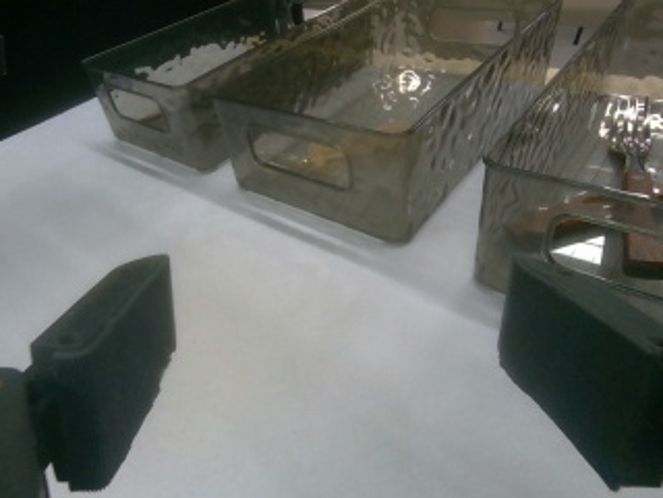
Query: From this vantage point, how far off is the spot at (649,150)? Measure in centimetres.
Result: about 33.0cm
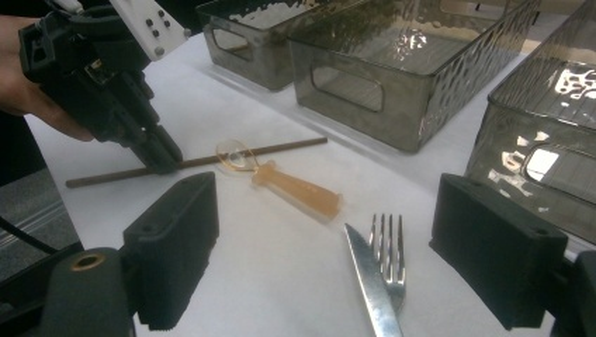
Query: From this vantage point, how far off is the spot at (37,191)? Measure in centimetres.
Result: about 126.6cm
